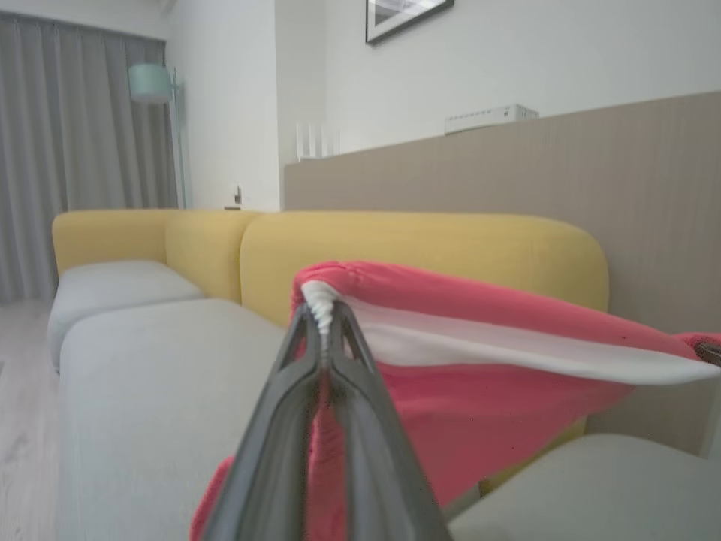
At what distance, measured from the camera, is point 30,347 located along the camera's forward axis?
5.362 ft

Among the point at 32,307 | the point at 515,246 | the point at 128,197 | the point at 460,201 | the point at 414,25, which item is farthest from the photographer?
the point at 128,197

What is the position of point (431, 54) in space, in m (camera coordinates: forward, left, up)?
(1.347, -0.249, 0.766)

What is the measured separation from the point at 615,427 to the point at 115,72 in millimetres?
3689

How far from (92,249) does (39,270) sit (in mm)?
859

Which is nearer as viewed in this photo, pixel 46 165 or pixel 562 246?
pixel 562 246

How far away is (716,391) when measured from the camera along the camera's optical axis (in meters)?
0.66

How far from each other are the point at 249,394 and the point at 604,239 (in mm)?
745

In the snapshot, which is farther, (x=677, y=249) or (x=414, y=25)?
(x=414, y=25)

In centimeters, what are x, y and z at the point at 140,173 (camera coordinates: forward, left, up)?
(295.2, 186.4, 82.4)

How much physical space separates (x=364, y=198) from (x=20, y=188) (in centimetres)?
277.4

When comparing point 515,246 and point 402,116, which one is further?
point 402,116

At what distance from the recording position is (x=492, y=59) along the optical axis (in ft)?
3.89

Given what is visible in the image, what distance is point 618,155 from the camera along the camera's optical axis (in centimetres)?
73.6

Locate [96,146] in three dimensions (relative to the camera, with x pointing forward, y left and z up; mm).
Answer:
(2718, 2090, 995)

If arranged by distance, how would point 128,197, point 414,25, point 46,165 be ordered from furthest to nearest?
point 128,197, point 46,165, point 414,25

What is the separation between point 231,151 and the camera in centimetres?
209.2

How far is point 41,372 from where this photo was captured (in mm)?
1381

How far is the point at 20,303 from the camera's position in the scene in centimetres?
236.3

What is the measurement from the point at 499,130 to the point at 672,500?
77.2cm

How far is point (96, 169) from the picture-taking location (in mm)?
2736

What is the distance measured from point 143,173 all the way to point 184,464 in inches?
125.17

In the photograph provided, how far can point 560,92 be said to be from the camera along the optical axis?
1.05 m
